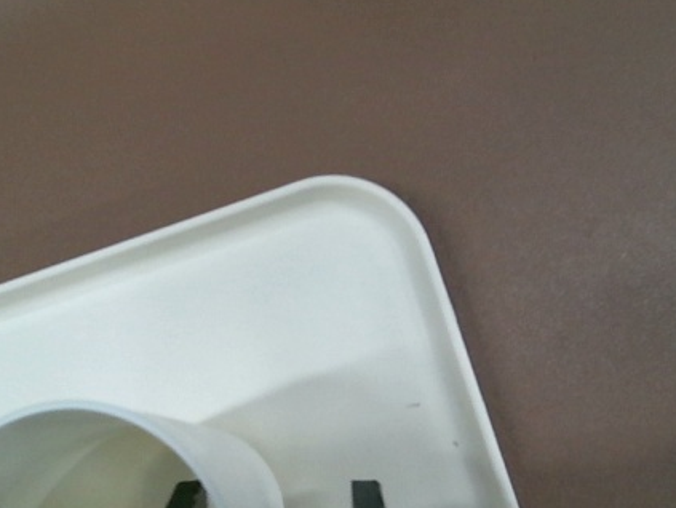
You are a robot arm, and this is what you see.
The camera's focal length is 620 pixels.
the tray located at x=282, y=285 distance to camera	20.7 cm
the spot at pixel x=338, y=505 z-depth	19.0 cm
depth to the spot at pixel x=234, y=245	21.2 cm
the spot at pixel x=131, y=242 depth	21.2 cm
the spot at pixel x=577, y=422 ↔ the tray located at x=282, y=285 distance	10.3 cm
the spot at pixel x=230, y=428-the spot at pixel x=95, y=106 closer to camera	The spot at pixel x=230, y=428
